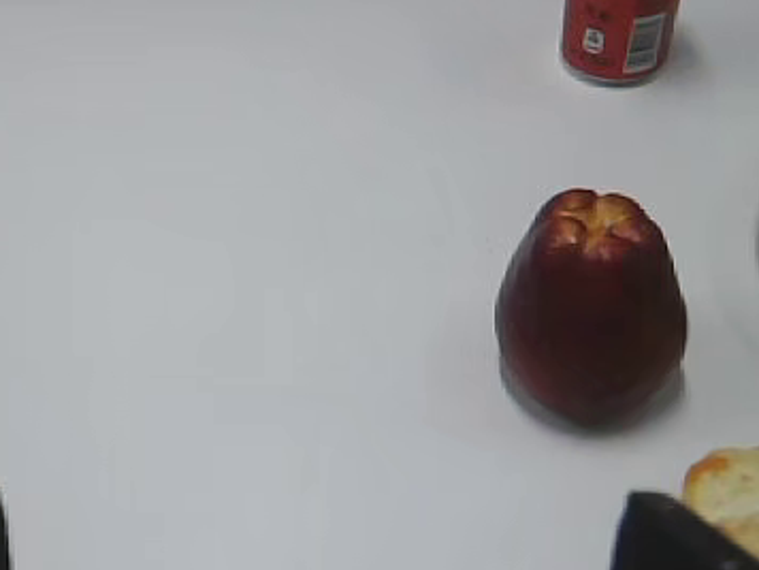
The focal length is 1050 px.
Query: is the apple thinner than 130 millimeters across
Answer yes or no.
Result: Yes
